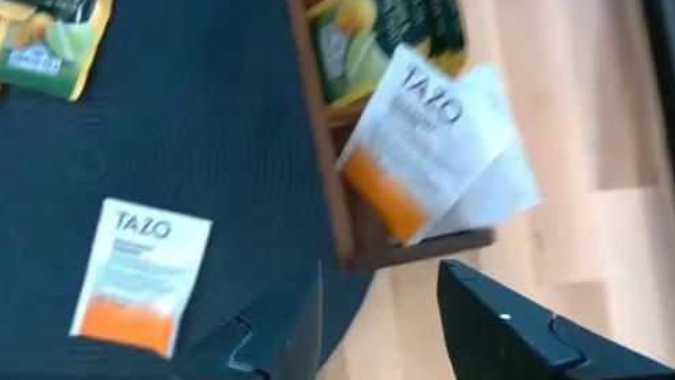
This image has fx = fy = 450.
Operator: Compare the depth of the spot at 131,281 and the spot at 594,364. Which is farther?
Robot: spot at 131,281
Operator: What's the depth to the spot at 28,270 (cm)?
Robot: 27.0
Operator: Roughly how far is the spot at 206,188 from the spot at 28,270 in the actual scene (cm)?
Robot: 11.8
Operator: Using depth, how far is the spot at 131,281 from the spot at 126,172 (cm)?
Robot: 6.7
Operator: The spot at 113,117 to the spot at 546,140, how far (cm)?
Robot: 27.3
